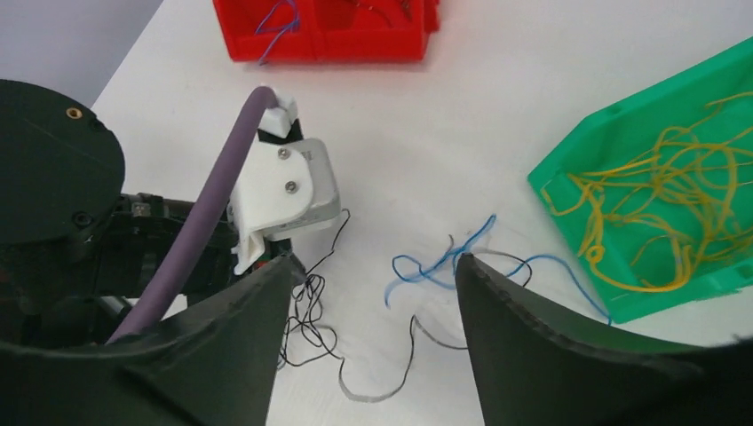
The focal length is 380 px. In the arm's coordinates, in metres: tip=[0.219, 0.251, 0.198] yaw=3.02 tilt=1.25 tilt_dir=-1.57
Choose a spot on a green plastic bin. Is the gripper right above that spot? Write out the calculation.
Green plastic bin: at (615, 133)
Spot straight below the gripper: (454, 311)
Offset right in the image ≈ 0.127 m
Offset up in the image ≈ 0.107 m
Image right, in the arm's axes = (cos(yaw), sin(yaw)) = (cos(3.02), sin(3.02)) = (-0.993, 0.121)
Image up, in the arm's axes = (-sin(yaw), cos(yaw)) = (-0.121, -0.993)
Move = offset right · image right + offset up · image up = 0.127 · (-0.993, 0.121) + 0.107 · (-0.121, -0.993) = (-0.139, -0.091) m
Target = tip + move = (0.219, 0.251) + (-0.139, -0.091) = (0.080, 0.160) m
Distance to move = √((-0.139)² + (-0.091)²) = 0.166 m
Lined up (within 0.02 m)? 0.166 ≥ 0.02, so no
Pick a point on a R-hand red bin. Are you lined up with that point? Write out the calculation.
R-hand red bin: at (349, 30)
Spot straight below the gripper: (454, 311)
Offset right in the image ≈ -0.075 m
Offset up in the image ≈ 0.271 m
Image right, in the arm's axes = (cos(yaw), sin(yaw)) = (cos(3.02), sin(3.02)) = (-0.993, 0.121)
Image up, in the arm's axes = (-sin(yaw), cos(yaw)) = (-0.121, -0.993)
Move = offset right · image right + offset up · image up = -0.075 · (-0.993, 0.121) + 0.271 · (-0.121, -0.993) = (0.042, -0.278) m
Target = tip + move = (0.219, 0.251) + (0.042, -0.278) = (0.261, -0.027) m
Distance to move = √(0.042² + (-0.278)²) = 0.281 m
Lined up (within 0.02 m)? 0.281 ≥ 0.02, so no
